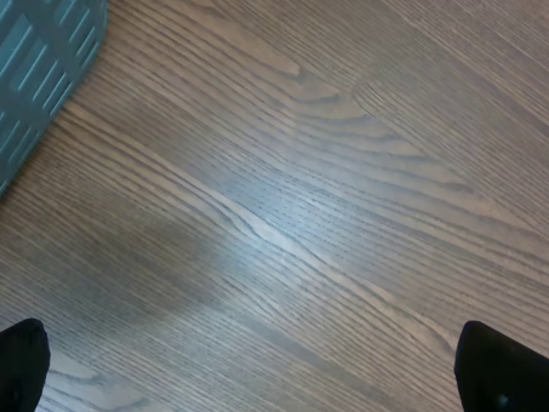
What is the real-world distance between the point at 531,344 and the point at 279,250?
0.826 ft

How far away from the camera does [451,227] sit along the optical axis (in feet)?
1.151

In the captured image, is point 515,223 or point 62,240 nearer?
point 62,240

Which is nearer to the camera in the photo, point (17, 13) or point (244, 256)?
point (17, 13)

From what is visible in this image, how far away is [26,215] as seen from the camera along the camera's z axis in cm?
27.1

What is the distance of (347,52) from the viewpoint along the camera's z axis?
12.95 inches

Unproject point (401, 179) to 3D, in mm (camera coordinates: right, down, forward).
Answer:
(107, -22, 340)

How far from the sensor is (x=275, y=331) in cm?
31.4

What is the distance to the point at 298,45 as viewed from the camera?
31.9 cm

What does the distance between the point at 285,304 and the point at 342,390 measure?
8.8 centimetres

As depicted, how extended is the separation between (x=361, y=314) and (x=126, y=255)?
0.639 feet

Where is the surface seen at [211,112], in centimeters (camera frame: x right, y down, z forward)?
(-4.9, -7.3, 30.2)

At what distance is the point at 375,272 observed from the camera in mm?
334

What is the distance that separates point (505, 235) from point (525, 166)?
0.215ft

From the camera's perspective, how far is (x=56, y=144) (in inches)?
10.87

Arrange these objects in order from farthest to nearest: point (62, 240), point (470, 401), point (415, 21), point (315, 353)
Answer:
point (415, 21) → point (315, 353) → point (62, 240) → point (470, 401)

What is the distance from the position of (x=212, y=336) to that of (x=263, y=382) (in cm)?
5.6

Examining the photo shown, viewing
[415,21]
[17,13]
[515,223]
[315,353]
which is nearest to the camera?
[17,13]

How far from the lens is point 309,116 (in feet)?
1.053

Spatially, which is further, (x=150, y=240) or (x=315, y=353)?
(x=315, y=353)

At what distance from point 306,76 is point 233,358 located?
23.1cm

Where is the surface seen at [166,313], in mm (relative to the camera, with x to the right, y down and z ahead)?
(-82, 81, 294)

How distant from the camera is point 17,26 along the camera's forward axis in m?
0.141
